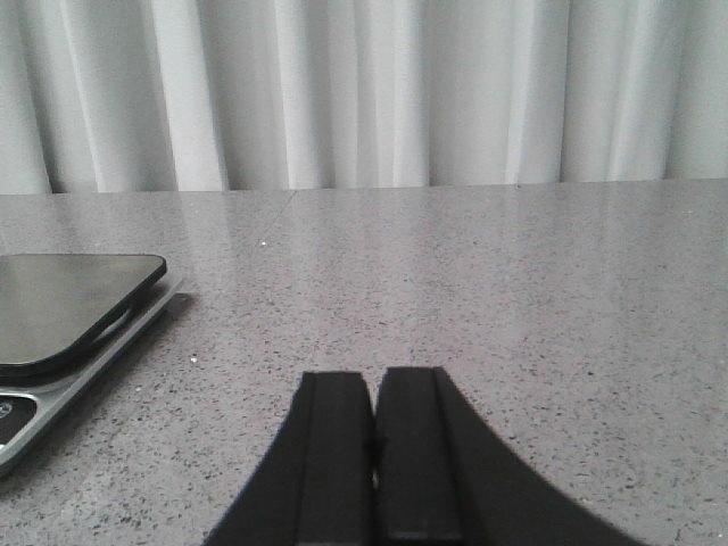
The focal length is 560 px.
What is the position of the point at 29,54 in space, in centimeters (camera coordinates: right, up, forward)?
(-41.2, 25.6, 70.2)

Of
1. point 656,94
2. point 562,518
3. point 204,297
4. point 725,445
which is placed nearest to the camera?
point 562,518

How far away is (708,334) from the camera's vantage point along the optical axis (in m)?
0.346

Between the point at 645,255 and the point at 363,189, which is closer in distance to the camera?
the point at 645,255

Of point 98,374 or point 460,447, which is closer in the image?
point 460,447

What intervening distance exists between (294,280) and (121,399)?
0.553 ft

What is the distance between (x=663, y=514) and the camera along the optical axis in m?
0.219

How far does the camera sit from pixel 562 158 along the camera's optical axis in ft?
2.351

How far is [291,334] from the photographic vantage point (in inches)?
14.44

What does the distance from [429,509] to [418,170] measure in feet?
2.171

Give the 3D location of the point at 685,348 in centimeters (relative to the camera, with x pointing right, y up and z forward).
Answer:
(19.1, -5.2, 33.3)

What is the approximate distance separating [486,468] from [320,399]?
3.3 centimetres

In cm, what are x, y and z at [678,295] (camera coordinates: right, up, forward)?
(22.5, -2.5, 40.0)

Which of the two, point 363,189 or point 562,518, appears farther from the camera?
point 363,189

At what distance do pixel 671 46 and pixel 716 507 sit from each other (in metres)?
0.571

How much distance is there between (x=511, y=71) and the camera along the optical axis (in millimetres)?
678

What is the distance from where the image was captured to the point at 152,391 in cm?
31.7

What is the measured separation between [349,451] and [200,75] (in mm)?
680

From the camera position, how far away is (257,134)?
0.745 metres

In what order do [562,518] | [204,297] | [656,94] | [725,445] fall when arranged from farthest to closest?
[656,94] > [204,297] > [725,445] > [562,518]

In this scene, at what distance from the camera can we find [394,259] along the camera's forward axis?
479 mm

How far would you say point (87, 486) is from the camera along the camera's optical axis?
253 mm
